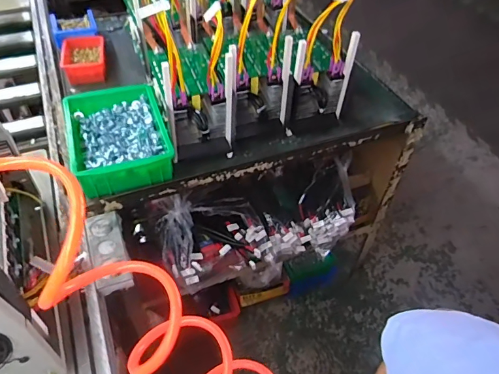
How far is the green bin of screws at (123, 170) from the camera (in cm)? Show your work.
Edges: (107, 88), (127, 191)
Real span ~ 21.3 cm
Span in pixels = sqrt((127 - 107)**2 + (191 - 88)**2) = 105 px
Focal length ~ 390 px
Distance from the camera = focal length * real span / span in pixels = 390 * 21.3 / 105 = 79.1 cm
